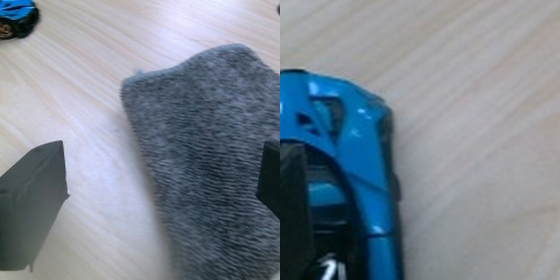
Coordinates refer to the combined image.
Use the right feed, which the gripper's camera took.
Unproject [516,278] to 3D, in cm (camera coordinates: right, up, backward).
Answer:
(3.1, -4.4, -15.3)

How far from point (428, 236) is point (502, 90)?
0.063 metres

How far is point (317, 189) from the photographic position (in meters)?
0.131

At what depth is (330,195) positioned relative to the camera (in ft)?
0.437

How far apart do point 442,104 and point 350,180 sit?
0.057 metres

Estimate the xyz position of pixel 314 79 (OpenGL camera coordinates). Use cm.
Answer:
(-3.3, 1.9, -15.5)

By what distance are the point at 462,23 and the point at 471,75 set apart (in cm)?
2.5

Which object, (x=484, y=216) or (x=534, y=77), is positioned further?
(x=534, y=77)

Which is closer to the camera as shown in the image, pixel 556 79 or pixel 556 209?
pixel 556 209

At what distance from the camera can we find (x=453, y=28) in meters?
0.196

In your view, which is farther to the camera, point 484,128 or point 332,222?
point 484,128

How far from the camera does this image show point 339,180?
5.38 inches

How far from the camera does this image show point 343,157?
0.141 m

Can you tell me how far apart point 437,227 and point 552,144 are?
2.04 inches

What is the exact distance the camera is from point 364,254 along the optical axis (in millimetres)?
130

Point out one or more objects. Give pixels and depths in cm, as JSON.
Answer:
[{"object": "blue toy car", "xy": [368, 184], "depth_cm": 14.0}]

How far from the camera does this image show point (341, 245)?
130 millimetres

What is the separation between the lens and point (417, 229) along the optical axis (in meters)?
0.160
